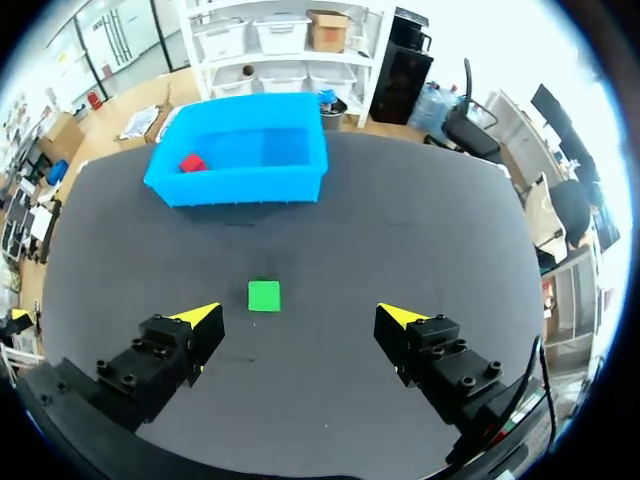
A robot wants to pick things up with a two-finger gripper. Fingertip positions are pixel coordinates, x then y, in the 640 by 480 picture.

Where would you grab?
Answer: [[243, 297], [291, 298]]

